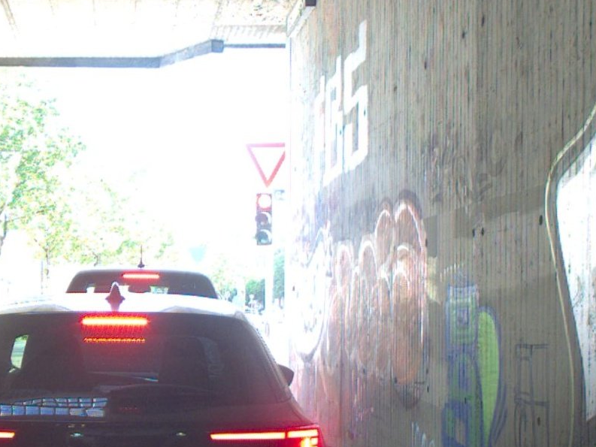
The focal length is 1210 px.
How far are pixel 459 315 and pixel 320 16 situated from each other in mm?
6407

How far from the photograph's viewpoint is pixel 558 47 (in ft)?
21.0

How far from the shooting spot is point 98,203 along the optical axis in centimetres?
6633

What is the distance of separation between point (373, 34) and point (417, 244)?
7.78 feet

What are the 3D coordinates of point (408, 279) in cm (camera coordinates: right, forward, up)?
(85, 953, -42)

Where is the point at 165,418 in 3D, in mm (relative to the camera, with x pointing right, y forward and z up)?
(-472, 4295, -665)

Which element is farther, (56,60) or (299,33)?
(56,60)

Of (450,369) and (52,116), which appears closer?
(450,369)

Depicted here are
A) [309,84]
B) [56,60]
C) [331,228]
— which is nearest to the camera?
[331,228]

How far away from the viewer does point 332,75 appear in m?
12.9

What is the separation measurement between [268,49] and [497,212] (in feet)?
33.1

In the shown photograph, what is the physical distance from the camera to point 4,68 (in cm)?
1743

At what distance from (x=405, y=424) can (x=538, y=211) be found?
3221mm

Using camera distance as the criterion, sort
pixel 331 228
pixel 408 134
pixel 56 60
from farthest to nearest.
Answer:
pixel 56 60 > pixel 331 228 > pixel 408 134

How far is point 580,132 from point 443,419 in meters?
2.96

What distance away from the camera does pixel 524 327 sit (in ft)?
22.5

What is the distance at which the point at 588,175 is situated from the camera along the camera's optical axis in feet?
19.5

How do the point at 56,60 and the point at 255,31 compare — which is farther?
the point at 56,60

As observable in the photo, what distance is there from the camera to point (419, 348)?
919 cm

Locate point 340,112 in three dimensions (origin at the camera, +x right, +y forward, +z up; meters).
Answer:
(0.42, 12.38, 1.06)

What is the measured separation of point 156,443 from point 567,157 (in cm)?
296

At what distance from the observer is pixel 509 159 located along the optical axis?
7.14m

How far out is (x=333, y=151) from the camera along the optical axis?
12.9 metres
